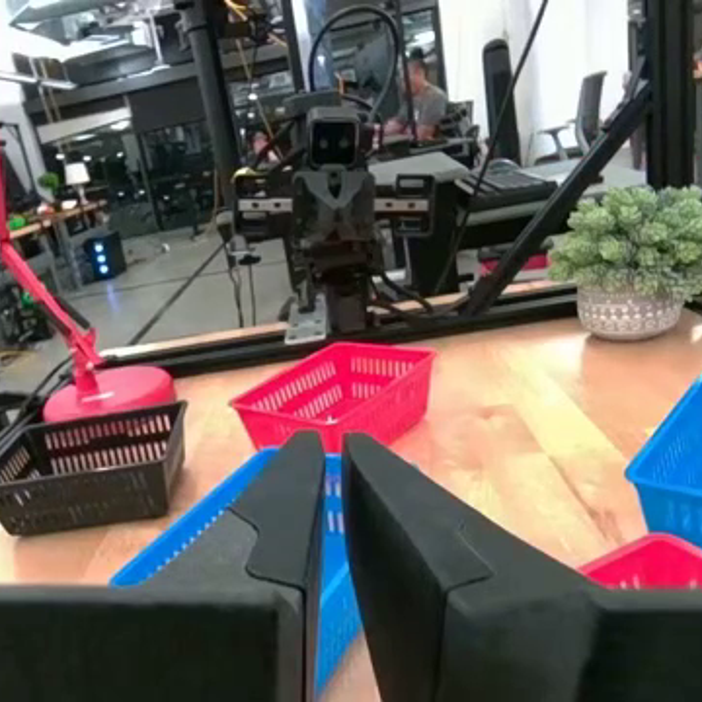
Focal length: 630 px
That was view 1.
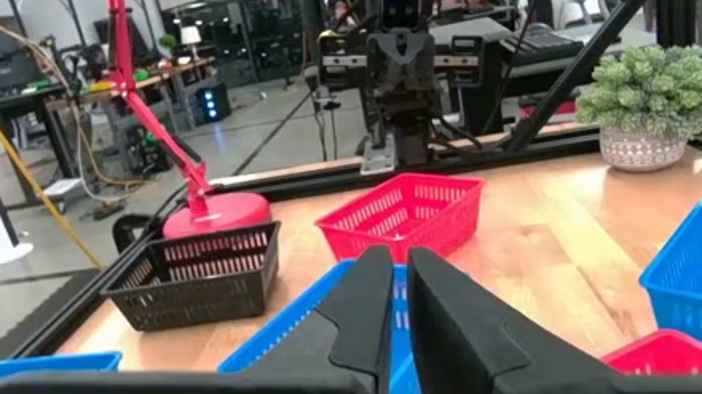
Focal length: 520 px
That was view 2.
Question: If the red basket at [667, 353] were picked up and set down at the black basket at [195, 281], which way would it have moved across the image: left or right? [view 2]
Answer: left

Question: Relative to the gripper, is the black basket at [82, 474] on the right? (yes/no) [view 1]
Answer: no

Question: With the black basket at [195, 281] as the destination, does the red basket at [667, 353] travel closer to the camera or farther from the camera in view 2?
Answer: farther

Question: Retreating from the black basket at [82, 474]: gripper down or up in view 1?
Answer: up

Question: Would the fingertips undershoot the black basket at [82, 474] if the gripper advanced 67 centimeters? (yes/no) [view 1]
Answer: no

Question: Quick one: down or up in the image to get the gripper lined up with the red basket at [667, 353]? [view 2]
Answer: down

